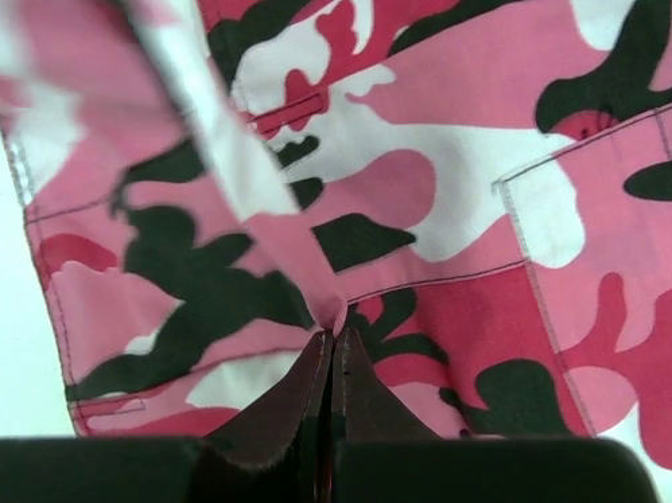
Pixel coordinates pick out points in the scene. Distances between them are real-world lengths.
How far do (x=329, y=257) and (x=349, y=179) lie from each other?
0.034 m

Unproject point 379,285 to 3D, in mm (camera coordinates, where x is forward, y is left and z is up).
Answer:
(224, -18, -15)

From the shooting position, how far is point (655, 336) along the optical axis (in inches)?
7.98

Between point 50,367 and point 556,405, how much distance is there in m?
0.235

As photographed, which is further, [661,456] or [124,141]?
[124,141]

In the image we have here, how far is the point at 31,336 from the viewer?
0.265 meters

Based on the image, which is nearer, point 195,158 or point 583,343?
point 583,343

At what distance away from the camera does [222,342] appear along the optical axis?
235 millimetres

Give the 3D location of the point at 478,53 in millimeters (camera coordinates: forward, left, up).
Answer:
(200, -54, 74)

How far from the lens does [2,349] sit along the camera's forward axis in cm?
26.8

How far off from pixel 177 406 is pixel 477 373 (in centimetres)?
13.4

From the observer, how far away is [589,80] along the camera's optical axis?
19.7 centimetres

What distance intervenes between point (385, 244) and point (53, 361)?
17.3 cm

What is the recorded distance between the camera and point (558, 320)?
206 millimetres

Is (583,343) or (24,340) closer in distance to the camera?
(583,343)

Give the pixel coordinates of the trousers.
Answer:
(314, 276)

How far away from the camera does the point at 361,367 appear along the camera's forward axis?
11.1 centimetres

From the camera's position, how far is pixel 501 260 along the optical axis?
0.660 feet
